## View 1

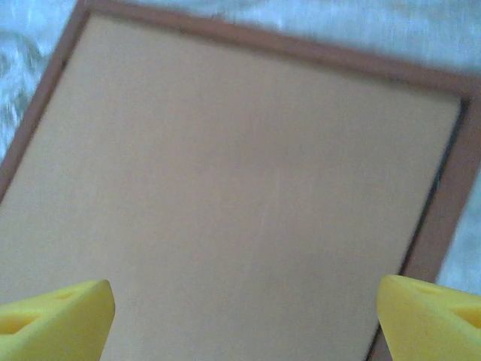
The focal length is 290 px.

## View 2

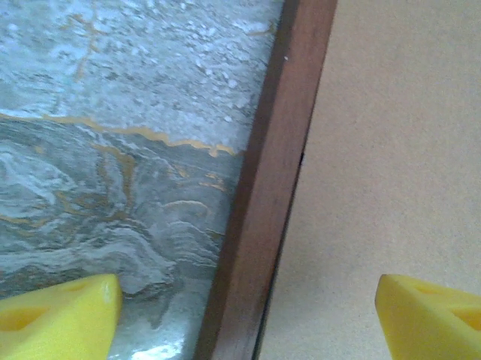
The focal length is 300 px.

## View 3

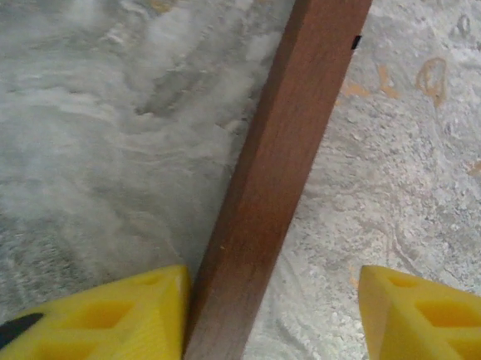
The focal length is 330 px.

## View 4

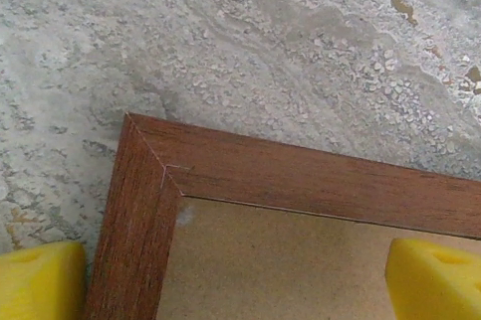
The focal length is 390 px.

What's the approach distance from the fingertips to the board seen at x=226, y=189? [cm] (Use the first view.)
12 cm
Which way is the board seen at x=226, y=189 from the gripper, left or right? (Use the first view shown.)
Left
